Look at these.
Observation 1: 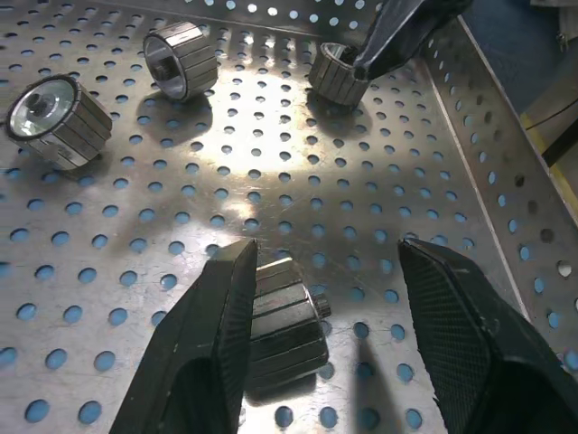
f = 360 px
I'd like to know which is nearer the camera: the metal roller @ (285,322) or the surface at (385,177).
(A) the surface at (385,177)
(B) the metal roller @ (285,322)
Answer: B
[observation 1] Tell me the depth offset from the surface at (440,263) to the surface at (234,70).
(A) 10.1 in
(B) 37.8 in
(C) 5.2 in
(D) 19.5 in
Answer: C
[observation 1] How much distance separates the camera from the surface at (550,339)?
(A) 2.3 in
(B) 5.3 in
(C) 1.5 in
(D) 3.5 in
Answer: B
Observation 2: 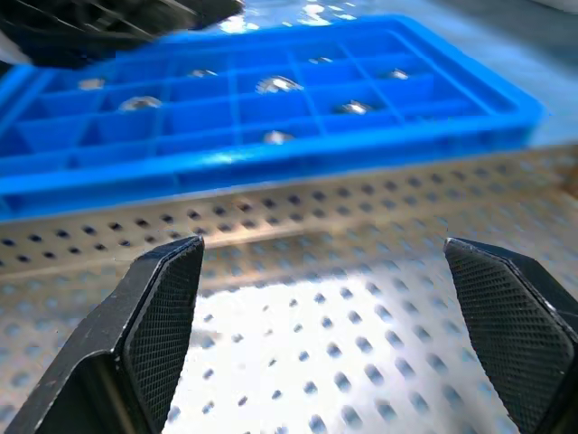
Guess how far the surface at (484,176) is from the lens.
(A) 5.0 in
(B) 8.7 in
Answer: B
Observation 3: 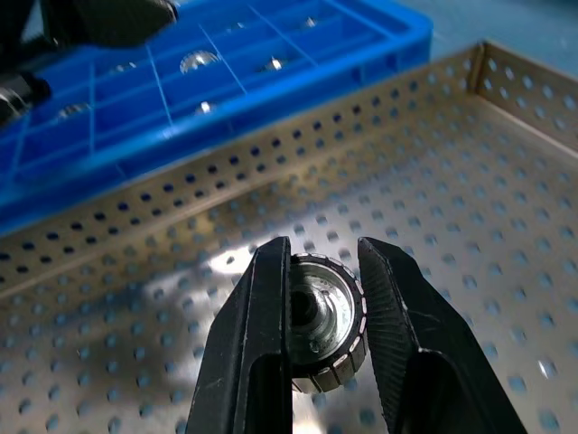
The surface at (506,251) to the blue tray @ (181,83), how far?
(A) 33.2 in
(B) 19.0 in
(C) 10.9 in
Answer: C
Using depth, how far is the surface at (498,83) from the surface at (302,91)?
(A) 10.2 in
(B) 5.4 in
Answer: B
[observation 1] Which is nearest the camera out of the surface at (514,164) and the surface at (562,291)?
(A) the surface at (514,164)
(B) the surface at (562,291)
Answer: B
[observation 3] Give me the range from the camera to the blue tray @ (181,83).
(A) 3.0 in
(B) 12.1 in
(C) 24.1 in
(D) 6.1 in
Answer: B
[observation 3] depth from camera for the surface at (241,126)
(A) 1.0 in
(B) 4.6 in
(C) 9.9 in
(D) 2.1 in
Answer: C
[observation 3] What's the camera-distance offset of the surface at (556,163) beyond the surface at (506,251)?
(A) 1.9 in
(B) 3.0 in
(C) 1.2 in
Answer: C
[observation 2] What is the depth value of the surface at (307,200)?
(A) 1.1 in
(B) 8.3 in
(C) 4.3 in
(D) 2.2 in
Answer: B
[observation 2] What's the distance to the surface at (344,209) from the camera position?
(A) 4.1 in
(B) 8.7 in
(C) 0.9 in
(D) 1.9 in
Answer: B
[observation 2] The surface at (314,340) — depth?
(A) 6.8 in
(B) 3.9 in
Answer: A
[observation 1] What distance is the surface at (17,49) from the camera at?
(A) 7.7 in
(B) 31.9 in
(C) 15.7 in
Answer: A
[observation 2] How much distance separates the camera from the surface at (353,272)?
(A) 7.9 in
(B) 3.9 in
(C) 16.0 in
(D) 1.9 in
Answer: A
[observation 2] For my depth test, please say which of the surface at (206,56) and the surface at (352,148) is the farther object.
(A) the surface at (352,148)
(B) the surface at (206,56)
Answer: B
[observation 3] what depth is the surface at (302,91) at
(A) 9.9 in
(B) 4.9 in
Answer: A
